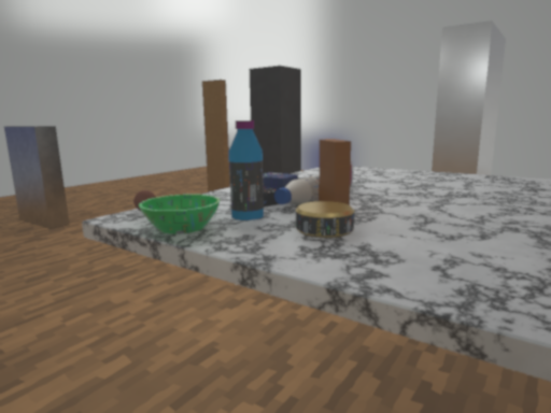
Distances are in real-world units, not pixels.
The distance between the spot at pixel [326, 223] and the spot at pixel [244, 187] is 6.3 inches.
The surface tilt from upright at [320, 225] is 0°.
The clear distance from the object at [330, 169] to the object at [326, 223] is 1.9 inches.
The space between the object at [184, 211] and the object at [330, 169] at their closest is 7.5 inches.
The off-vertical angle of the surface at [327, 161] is 0°.
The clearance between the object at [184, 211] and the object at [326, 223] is 4.5 inches.
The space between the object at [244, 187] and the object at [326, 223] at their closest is 3.1 inches.
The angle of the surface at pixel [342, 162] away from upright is 0°.
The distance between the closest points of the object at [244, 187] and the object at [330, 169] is 4.5 inches.
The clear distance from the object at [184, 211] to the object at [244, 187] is 1.1 inches.
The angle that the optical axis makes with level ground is 13°.
